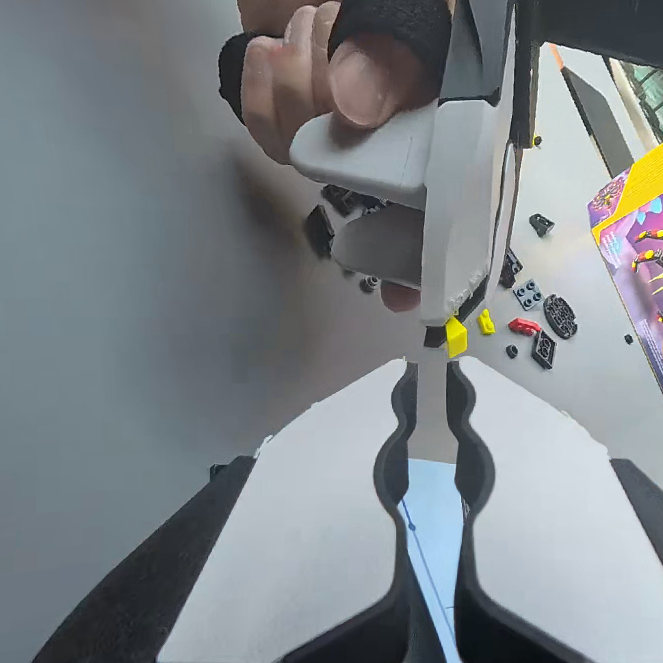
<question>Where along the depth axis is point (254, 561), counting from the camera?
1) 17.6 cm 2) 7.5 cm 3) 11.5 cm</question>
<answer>2)</answer>
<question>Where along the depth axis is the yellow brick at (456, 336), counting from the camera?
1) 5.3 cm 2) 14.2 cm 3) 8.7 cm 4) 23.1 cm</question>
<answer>2)</answer>
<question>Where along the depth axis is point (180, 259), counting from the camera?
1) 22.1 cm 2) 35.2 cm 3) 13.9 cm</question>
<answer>1)</answer>
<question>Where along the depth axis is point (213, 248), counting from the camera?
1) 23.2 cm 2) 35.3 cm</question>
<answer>1)</answer>
